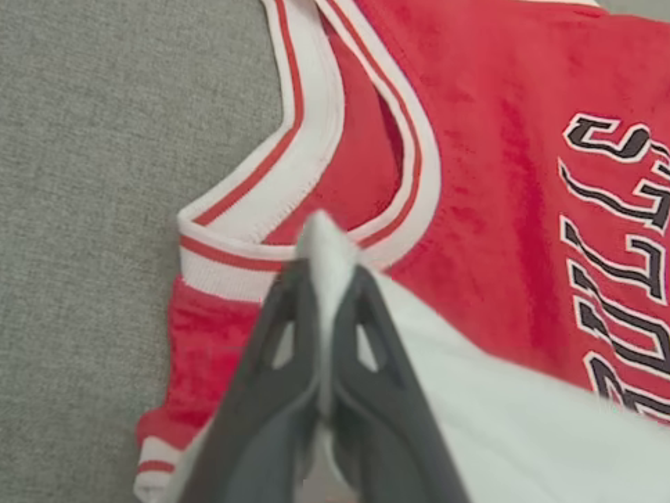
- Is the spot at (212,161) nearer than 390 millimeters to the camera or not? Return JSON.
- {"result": true}
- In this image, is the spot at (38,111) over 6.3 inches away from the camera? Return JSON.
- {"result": true}
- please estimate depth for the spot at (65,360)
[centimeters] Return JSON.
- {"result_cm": 18.1}
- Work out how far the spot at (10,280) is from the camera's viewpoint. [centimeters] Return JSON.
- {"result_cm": 18.4}
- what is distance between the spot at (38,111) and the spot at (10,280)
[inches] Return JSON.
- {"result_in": 2.3}
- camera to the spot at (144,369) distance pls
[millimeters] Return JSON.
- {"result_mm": 189}
